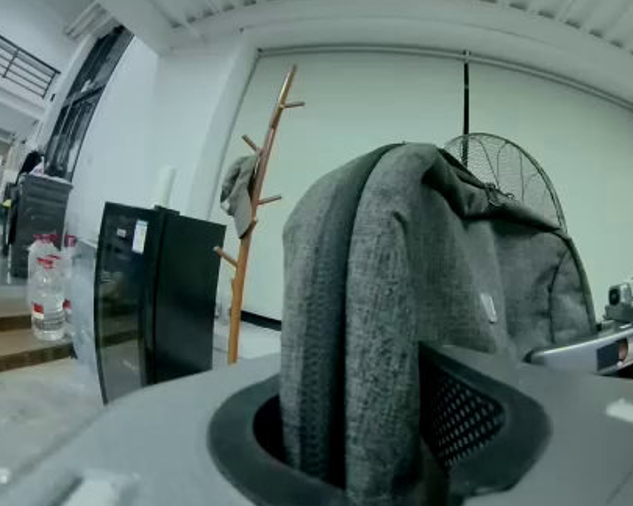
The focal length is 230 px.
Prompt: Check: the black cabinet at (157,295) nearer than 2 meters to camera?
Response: Yes

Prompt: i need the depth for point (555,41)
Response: 0.73 meters

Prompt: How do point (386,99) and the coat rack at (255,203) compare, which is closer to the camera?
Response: The coat rack at (255,203)

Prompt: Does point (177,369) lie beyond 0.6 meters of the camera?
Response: Yes

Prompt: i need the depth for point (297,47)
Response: 1.60 meters

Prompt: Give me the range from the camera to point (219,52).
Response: 1.62 meters

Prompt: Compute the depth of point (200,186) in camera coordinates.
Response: 1.63 meters

